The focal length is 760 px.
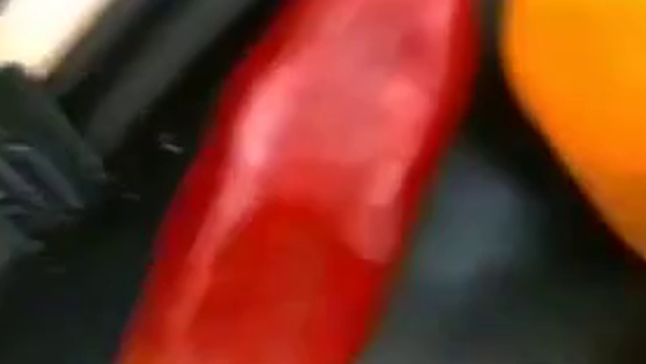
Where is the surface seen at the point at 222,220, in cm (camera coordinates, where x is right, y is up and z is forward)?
(-1.7, -0.6, 12.5)

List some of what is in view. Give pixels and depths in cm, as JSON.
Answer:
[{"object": "long red pepper", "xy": [294, 220], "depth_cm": 12.5}]

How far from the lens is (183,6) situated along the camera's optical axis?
0.458ft

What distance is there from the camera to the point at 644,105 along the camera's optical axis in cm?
10.2

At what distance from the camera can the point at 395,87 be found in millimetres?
127

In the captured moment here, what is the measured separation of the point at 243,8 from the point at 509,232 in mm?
65

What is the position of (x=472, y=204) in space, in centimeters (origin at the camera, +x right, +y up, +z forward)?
(2.7, -0.5, 14.9)

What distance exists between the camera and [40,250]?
0.147 metres

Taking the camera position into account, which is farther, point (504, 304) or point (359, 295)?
point (504, 304)

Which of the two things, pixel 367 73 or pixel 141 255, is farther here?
pixel 141 255

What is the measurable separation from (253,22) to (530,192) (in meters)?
0.060

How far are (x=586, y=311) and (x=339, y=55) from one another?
0.067 metres

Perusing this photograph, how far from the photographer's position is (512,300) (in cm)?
14.9

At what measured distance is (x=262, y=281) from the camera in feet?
0.407

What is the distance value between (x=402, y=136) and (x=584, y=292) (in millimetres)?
50

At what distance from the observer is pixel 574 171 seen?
11.4cm

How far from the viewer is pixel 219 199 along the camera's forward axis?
126mm
